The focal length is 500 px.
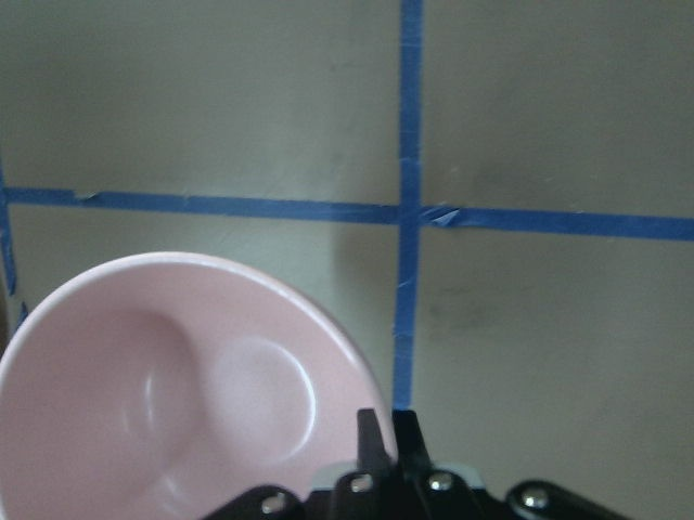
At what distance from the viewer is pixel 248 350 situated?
0.192 m

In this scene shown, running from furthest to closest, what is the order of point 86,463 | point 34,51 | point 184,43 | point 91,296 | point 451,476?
point 34,51
point 184,43
point 86,463
point 91,296
point 451,476

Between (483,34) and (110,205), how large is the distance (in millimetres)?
209

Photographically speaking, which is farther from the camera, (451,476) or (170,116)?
(170,116)

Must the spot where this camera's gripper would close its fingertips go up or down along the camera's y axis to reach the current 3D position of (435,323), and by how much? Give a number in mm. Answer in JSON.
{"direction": "up", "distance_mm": 27}

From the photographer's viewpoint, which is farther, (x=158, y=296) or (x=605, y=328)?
(x=605, y=328)

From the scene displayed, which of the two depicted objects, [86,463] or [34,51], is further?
[34,51]

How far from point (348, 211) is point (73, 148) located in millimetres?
158

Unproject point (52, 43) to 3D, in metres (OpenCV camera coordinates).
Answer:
(-0.155, -0.114, 0.262)

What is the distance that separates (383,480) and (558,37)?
0.184 metres

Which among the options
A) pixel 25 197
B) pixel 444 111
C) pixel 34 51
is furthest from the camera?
pixel 25 197

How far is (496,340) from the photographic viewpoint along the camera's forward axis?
0.791 ft

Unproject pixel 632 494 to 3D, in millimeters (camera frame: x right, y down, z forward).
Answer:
(137, 112, 241)

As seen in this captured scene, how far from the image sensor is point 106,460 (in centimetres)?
18.4

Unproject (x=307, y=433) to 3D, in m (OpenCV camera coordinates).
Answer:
(-0.015, 0.065, 0.189)

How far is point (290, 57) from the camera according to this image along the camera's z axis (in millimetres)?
233

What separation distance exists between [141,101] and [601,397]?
26.8 cm

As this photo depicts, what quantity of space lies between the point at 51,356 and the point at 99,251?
13.2 cm

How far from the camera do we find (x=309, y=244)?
0.831 feet

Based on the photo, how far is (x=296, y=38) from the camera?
23.1 centimetres

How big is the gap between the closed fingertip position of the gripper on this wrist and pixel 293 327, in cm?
4.9

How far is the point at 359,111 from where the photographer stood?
9.12 inches

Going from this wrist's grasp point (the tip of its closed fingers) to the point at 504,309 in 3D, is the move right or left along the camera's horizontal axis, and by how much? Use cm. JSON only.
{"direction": "right", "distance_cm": 6.1}

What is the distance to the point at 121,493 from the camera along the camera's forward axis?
184mm

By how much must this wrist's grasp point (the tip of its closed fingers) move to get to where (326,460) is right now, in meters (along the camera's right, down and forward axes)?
(-0.020, 0.013, 0.019)

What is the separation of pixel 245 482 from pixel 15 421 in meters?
0.082

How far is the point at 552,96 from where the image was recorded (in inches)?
8.30
